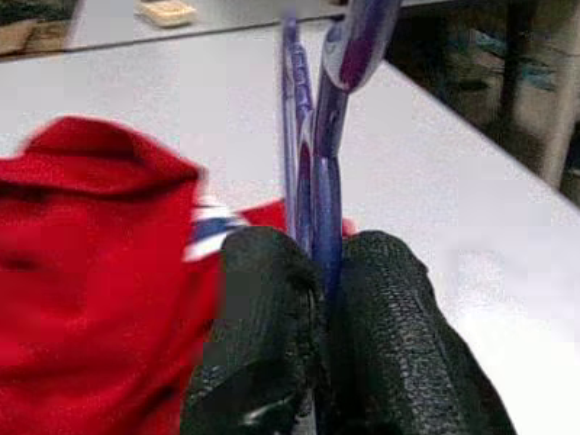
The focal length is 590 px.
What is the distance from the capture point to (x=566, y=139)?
902 millimetres

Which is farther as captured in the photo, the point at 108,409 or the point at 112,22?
the point at 112,22

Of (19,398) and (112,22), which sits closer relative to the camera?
(19,398)

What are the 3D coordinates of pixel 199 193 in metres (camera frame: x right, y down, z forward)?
(-0.040, -0.010, 0.256)

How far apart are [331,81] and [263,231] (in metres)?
0.02

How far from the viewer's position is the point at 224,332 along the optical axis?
69mm

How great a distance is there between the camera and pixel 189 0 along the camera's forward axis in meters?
0.84

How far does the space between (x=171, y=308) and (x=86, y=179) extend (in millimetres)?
66

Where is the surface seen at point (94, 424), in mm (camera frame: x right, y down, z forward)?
(-64, 67, 193)

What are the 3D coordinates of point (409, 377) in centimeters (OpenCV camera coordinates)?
(1.2, 1.7, 6.3)

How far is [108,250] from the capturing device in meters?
0.22

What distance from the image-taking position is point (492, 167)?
1.289 feet

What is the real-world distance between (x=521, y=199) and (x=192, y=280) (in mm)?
223

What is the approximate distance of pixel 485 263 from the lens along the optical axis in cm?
30.8

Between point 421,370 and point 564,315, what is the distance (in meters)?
0.24

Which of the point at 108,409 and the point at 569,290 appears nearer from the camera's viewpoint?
the point at 108,409

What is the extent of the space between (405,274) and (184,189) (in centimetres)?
18.2

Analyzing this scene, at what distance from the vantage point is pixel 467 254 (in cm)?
31.5

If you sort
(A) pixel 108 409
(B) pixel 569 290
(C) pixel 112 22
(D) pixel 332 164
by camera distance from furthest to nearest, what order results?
(C) pixel 112 22 > (B) pixel 569 290 > (A) pixel 108 409 > (D) pixel 332 164

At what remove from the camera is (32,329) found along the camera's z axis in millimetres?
207

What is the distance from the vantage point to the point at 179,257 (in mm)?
224

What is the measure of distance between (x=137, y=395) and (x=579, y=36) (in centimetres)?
83.3

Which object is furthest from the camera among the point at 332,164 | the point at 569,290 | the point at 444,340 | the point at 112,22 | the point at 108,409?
the point at 112,22
